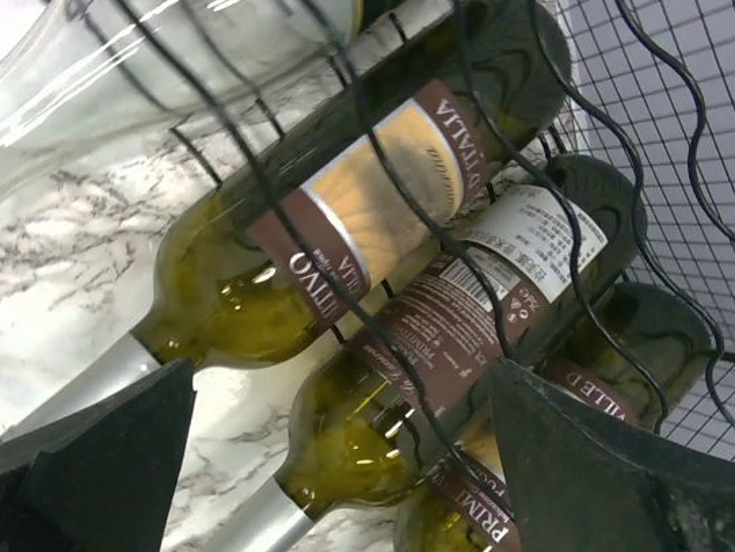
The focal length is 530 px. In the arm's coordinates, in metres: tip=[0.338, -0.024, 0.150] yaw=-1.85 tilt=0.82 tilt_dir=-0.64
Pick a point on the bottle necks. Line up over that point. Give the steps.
Bottle necks: at (243, 551)
Going straight down, the gripper lands at: (290, 339)
Offset right in the image ≈ -0.021 m
Offset up in the image ≈ -0.090 m
Image right, in the arm's axes = (cos(yaw), sin(yaw)) = (cos(-1.85), sin(-1.85)) = (-0.276, -0.961)
Image up, in the arm's axes = (-sin(yaw), cos(yaw)) = (0.961, -0.276)
Move = offset right × image right + offset up × image up = -0.021 × (-0.276, -0.961) + (-0.090) × (0.961, -0.276) = (-0.081, 0.045) m
Goal = tip + move = (0.338, -0.024) + (-0.081, 0.045) = (0.257, 0.021) m
Length of the move = √((-0.081)² + 0.045²) = 0.093 m
Lined up before moving (within 0.02 m)? 0.093 ≥ 0.02, so no
